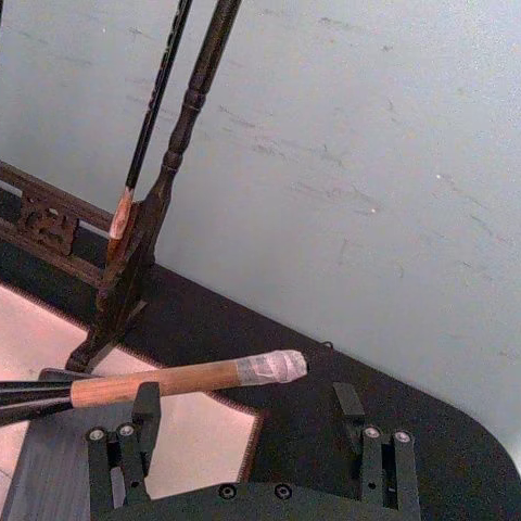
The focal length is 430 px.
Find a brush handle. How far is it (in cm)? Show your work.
Position in the image: (278, 366)
Opposite edges: (71, 392), (305, 363)
Apparent span = √((305 − 71)² + (392 − 363)²) = 236 px
True span ≈ 11.3 cm
Depth = focal length × true span / apparent span = 430 × 11.3 / 236 = 20.6 cm
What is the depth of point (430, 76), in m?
0.363
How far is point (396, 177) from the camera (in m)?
0.399
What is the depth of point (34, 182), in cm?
31.0
